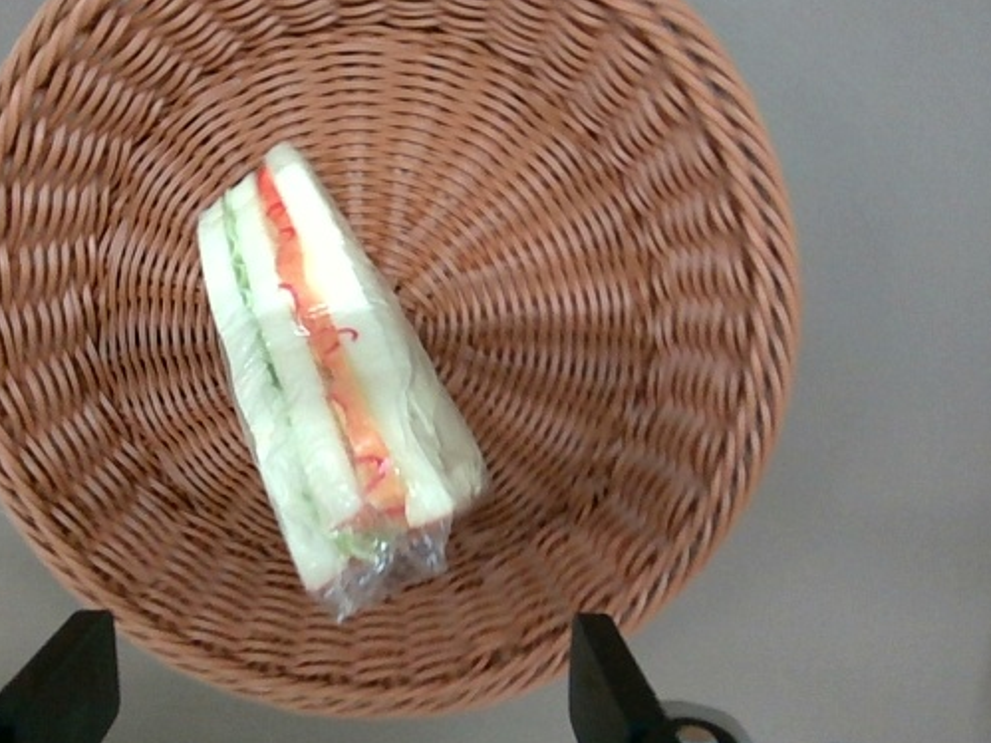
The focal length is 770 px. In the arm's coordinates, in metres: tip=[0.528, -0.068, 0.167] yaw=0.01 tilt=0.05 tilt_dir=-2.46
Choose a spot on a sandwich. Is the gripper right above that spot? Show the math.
Sandwich: at (334, 396)
Going straight down, the gripper lands at: (369, 528)
Offset right in the image ≈ -0.011 m
Offset up in the image ≈ 0.034 m
Image right, in the arm's axes = (cos(yaw), sin(yaw)) = (cos(0.01), sin(0.01)) = (1.000, 0.010)
Image up, in the arm's axes = (-sin(yaw), cos(yaw)) = (-0.010, 1.000)
Move = offset right × image right + offset up × image up = -0.011 × (1.000, 0.010) + 0.034 × (-0.010, 1.000) = (-0.011, 0.034) m
Target = tip + move = (0.528, -0.068) + (-0.011, 0.034) = (0.517, -0.034) m
Length of the move = √((-0.011)² + 0.034²) = 0.036 m
Lined up (within 0.02 m)? 0.036 ≥ 0.02, so no
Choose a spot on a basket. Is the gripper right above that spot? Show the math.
Basket: at (622, 251)
Going straight down, the gripper lands at: (369, 528)
Offset right in the image ≈ 0.090 m
Offset up in the image ≈ 0.072 m
Image right, in the arm's axes = (cos(yaw), sin(yaw)) = (cos(0.01), sin(0.01)) = (1.000, 0.010)
Image up, in the arm's axes = (-sin(yaw), cos(yaw)) = (-0.010, 1.000)
Move = offset right × image right + offset up × image up = 0.090 × (1.000, 0.010) + 0.072 × (-0.010, 1.000) = (0.089, 0.073) m
Target = tip + move = (0.528, -0.068) + (0.089, 0.073) = (0.617, 0.005) m
Length of the move = √(0.089² + 0.073²) = 0.115 m
Lined up (within 0.02 m)? 0.115 ≥ 0.02, so no
